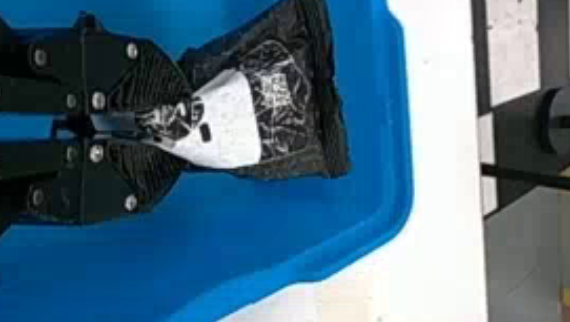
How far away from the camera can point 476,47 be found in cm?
162.2

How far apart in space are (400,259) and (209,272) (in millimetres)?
208

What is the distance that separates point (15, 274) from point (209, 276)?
0.284 feet

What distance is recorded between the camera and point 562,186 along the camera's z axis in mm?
1392

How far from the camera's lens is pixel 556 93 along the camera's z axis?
6.503ft

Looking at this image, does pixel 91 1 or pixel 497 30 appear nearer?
pixel 91 1

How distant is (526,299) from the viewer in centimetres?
209.7

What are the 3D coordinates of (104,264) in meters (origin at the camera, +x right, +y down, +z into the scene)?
(-0.084, 0.048, 0.225)

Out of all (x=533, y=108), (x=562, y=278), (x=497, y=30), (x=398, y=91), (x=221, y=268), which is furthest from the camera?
(x=562, y=278)

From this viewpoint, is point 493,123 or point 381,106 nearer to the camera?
point 381,106

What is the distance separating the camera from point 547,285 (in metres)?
2.203

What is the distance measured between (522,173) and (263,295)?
60.47 inches

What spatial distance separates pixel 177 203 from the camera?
276 mm

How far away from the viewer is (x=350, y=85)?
254 millimetres

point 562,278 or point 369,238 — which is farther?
point 562,278

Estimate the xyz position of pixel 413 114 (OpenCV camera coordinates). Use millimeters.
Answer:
(104, -38, 360)

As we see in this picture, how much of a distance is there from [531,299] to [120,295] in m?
2.361

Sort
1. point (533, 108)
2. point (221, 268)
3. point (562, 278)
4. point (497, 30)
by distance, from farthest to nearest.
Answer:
point (562, 278) > point (533, 108) > point (497, 30) > point (221, 268)

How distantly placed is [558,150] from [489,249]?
655mm

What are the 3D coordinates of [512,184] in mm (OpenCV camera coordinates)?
(988, 103, 1900)

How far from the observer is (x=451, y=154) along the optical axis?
1.293 ft

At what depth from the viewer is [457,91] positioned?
387 mm

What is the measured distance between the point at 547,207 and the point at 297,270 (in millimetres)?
2272
